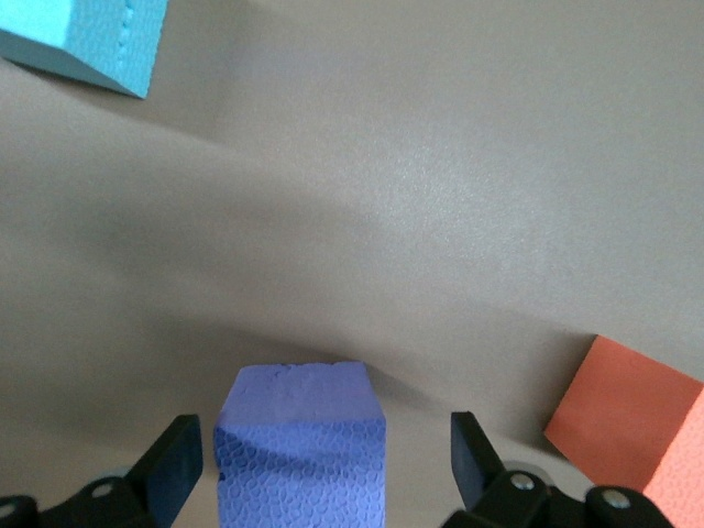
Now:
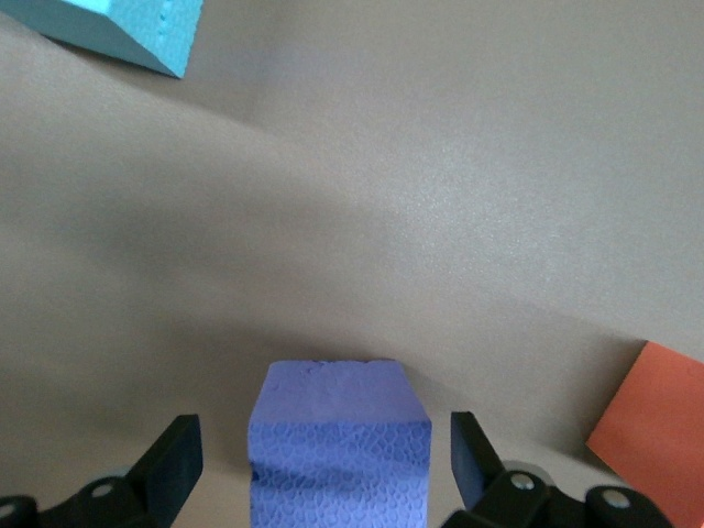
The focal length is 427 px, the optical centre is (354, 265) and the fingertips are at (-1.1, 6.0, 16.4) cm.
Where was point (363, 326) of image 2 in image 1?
[329, 329]
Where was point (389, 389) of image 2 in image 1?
[350, 389]
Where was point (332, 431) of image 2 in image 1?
[293, 431]
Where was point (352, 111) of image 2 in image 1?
[310, 126]
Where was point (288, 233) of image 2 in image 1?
[253, 244]
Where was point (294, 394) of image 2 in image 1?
[259, 397]
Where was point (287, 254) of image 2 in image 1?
[253, 264]
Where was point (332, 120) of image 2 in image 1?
[292, 135]
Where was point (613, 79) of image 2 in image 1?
[556, 90]
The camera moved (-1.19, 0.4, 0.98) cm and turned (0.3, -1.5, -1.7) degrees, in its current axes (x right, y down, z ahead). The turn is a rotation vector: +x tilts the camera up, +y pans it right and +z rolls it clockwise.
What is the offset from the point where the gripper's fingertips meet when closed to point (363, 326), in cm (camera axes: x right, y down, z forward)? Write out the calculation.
In image 1: (329, 329)
Lens distortion: small
With the camera's turn undone = (329, 329) rotated by (-0.3, 1.5, 1.7) degrees = (338, 331)
Disparity in x = 338 - 363 = -25 px
Pixels from centre = 338 - 354 = -16 px
Depth = (focal length * move right - pixels from centre * move ahead) / disparity = (427 * (-1.19) - (-16) * 0.98) / (-25) = (-508.13 - (-15.68)) / (-25) = -492.45 / (-25) = 19.7 cm
Right of the camera = (x - centre x) * depth / focal length = (363 - 354) * 19.7 / 427 = 0.4 cm
Down from the camera = (y - centre y) * depth / focal length = (326 - 265) * 19.7 / 427 = 2.8 cm
From the fingertips = (right, down, depth) - fingertips = (0.4, 2.8, 19.7) - (-1.1, 6.0, 16.4) = (1.5, -3.2, 3.3) cm
Is that point where the fingertips would close? no
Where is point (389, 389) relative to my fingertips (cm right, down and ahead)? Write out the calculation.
In image 1: (350, 389)
Lens distortion: small
With the camera's turn undone = (350, 389) rotated by (-0.3, 1.5, 1.7) degrees = (357, 391)
Disparity in x = 357 - 389 = -32 px
Pixels from centre = 357 - 354 = 3 px
Depth = (focal length * move right - pixels from centre * move ahead) / disparity = (427 * (-1.19) - 3 * 0.98) / (-32) = (-508.13 - 2.94) / (-32) = -511.07 / (-32) = 16.0 cm
Right of the camera = (x - centre x) * depth / focal length = (389 - 354) * 16.0 / 427 = 1.3 cm
Down from the camera = (y - centre y) * depth / focal length = (389 - 265) * 16.0 / 427 = 4.6 cm
From the fingertips = (right, down, depth) - fingertips = (1.3, 4.6, 16.0) - (-1.1, 6.0, 16.4) = (2.4, -1.4, -0.4) cm
Is that point where the fingertips would close? maybe
